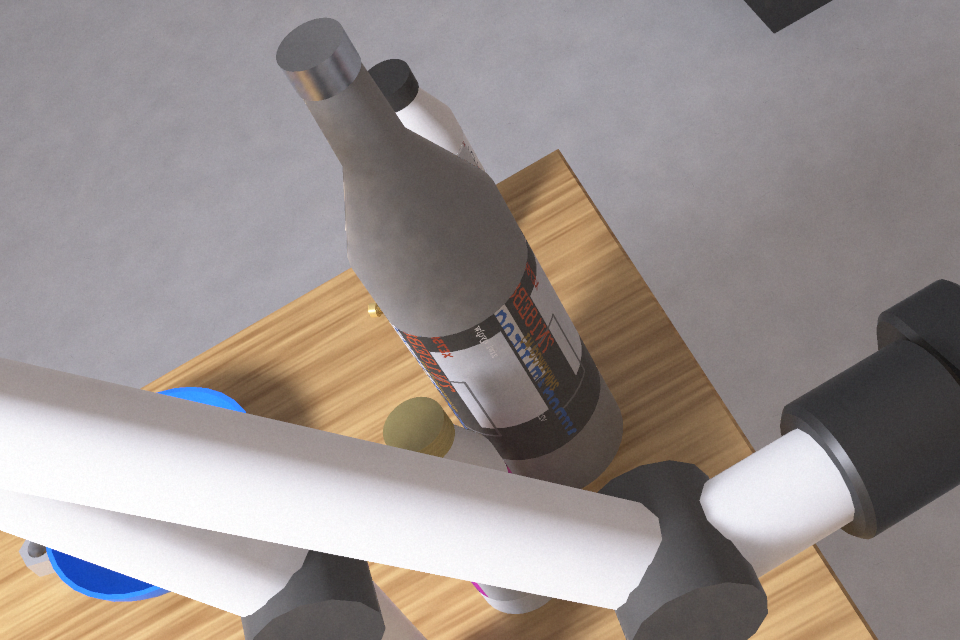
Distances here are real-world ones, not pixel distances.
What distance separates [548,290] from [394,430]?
0.11 m

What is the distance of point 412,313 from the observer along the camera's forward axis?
0.69m

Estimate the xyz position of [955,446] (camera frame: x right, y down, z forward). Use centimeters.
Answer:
(18.1, 4.8, 57.8)

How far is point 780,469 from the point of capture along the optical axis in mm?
581

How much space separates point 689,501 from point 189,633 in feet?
1.23

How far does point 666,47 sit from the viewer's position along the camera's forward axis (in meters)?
2.17

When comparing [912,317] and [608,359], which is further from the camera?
[608,359]

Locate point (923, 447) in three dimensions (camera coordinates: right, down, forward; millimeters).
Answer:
(168, 48, 575)

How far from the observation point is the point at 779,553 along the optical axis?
1.898 feet

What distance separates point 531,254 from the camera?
71.6 centimetres

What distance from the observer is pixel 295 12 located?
256.3 centimetres

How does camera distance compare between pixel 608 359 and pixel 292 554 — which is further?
pixel 608 359

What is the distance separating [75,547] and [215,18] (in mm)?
2212

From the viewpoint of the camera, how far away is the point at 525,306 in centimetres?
70.7

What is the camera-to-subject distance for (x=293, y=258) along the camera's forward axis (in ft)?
7.22

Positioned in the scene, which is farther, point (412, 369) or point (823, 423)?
point (412, 369)

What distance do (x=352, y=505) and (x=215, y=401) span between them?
0.40 metres

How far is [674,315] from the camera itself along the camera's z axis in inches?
73.89

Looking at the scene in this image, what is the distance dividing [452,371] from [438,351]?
1.7 cm

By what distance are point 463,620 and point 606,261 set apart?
233 millimetres

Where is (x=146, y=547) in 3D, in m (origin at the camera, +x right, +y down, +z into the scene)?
(-0.120, 0.082, 0.548)
